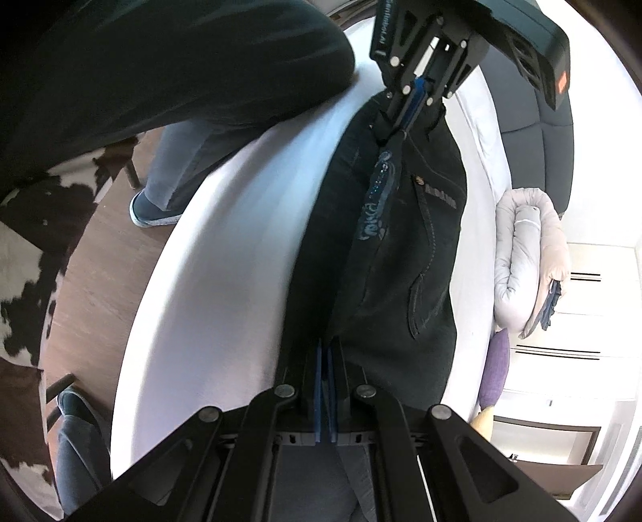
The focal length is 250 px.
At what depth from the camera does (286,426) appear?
6.5 cm

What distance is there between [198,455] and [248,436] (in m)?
0.016

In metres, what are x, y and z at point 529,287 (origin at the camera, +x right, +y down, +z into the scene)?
(0.849, 0.037, 0.739)

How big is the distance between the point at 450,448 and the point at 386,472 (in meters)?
0.020

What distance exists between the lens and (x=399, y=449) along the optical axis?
0.159 feet

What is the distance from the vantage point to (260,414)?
0.210 ft

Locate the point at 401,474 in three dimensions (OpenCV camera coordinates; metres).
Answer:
(0.018, 0.044, 0.040)

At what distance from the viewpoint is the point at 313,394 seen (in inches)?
3.01

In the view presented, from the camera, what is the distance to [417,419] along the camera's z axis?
0.066 meters

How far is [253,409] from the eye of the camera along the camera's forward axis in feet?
0.215

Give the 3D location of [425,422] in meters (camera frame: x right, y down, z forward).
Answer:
(0.033, 0.046, 0.064)

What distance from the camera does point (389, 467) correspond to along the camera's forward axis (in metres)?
0.043

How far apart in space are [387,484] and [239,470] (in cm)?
3.4

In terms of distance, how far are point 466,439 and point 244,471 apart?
60 mm

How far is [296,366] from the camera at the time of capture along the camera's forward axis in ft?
0.311

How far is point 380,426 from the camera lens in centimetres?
5.8

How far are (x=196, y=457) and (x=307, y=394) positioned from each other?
42 mm
